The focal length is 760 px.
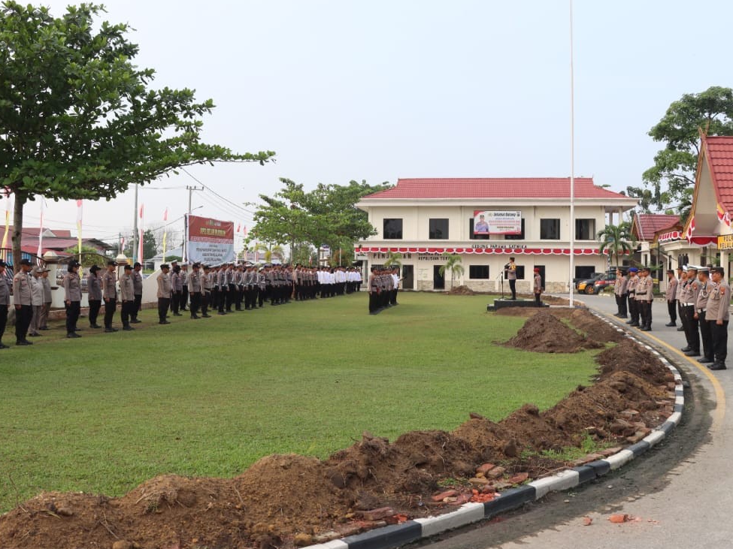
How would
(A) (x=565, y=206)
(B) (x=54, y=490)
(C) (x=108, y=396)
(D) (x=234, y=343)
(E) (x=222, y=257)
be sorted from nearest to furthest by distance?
(B) (x=54, y=490) < (C) (x=108, y=396) < (D) (x=234, y=343) < (E) (x=222, y=257) < (A) (x=565, y=206)

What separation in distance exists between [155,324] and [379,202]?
3454 centimetres

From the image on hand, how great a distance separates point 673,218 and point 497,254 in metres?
13.9

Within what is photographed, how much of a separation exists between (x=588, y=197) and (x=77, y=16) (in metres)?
40.6

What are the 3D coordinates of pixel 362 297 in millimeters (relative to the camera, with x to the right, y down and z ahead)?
(-207, 1266, 42591)

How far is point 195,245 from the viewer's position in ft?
113

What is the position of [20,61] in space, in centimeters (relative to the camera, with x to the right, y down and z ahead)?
(-733, -453, 1610)

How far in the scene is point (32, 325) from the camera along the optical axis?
57.1 ft

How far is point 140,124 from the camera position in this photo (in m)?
18.6

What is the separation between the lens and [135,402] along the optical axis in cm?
860

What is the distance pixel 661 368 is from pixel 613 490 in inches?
250

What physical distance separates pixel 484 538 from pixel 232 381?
6051mm

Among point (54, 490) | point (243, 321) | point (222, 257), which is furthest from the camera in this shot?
point (222, 257)

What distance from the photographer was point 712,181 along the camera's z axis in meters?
25.5

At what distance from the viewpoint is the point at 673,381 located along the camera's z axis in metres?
11.0

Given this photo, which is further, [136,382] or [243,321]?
[243,321]

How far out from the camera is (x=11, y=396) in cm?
892

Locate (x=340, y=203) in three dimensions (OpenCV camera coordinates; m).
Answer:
(-2.09, -5.80, 62.05)

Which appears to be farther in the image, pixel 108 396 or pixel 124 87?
pixel 124 87

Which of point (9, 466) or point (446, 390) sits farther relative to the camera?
point (446, 390)

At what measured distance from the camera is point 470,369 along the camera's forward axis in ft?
38.9

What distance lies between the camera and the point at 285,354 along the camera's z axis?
13.6 m

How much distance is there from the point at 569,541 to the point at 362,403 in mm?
4136
